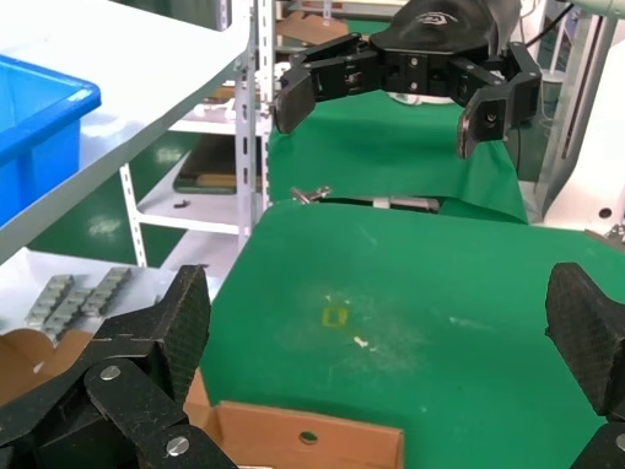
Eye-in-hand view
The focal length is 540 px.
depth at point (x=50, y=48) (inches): 23.6
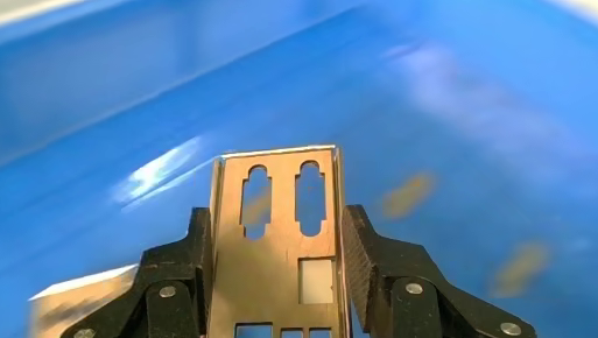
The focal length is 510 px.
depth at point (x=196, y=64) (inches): 13.7
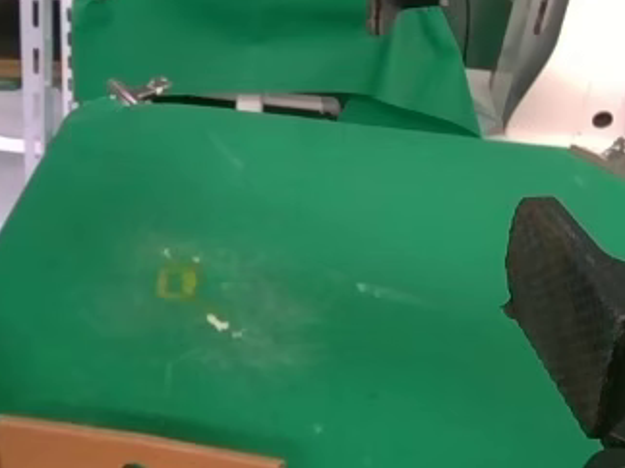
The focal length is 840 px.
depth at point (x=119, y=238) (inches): 28.3
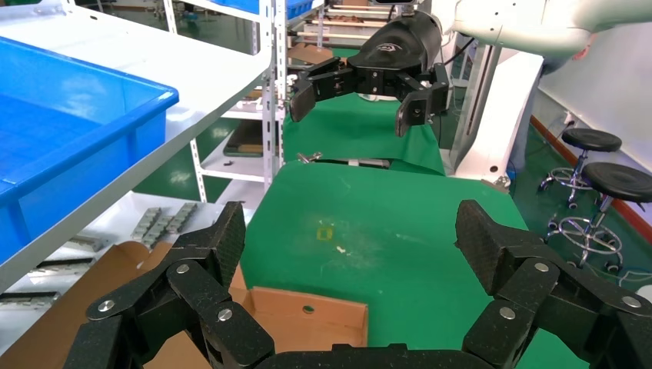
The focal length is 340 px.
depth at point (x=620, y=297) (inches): 3.6
